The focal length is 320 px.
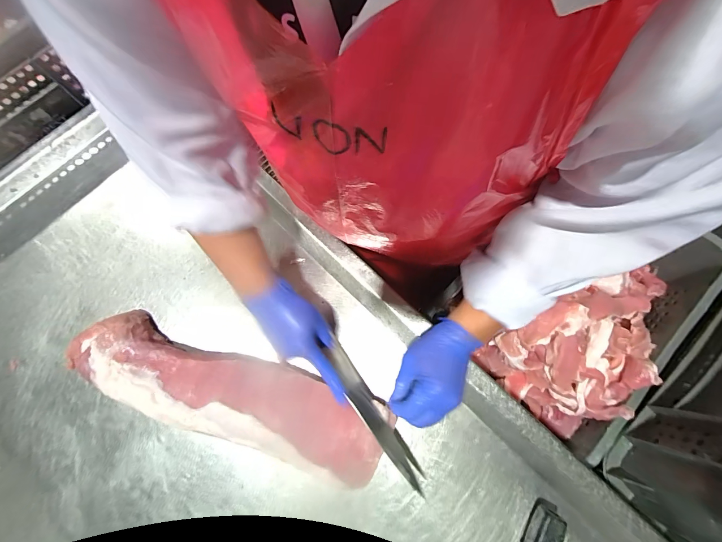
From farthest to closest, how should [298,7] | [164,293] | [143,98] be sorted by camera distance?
[164,293]
[143,98]
[298,7]

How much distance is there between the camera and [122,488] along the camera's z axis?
1.465ft

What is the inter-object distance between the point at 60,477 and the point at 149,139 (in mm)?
509

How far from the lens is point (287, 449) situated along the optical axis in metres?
0.40

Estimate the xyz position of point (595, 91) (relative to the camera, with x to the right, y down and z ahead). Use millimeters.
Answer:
(133, -102, 179)

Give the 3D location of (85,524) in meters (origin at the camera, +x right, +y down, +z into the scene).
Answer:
(-0.382, 0.352, 0.439)

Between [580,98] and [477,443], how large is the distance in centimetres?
44.0

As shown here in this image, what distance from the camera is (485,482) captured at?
43.5 centimetres

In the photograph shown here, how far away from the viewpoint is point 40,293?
1.741 feet

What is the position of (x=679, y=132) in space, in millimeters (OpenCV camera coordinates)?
(177, -77, 174)

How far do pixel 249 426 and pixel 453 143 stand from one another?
0.41m

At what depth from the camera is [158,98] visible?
0.28 meters

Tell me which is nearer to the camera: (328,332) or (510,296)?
(510,296)

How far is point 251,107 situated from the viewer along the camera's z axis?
243 millimetres

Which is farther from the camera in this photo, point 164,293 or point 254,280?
point 164,293

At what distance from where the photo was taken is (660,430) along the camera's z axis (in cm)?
47.9

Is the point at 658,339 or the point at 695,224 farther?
the point at 658,339

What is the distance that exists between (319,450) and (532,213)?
384 mm

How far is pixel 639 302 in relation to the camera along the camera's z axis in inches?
24.07

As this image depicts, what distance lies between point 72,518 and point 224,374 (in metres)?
0.29

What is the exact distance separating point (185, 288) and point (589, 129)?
561 mm

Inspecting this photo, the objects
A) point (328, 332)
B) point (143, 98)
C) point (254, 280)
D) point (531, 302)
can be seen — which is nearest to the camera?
point (143, 98)

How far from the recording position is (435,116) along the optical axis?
19.8 centimetres
